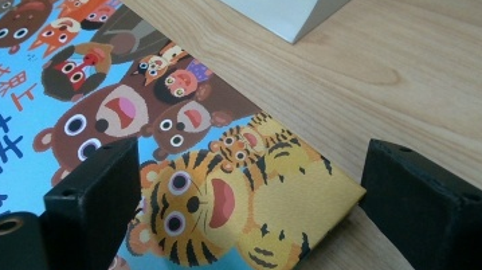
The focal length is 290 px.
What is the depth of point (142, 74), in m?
0.15
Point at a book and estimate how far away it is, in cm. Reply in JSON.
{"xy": [66, 78], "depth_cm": 15.4}
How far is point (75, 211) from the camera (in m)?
0.06
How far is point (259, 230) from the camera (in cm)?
10.1
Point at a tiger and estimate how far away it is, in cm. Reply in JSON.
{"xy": [188, 226], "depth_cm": 10.6}
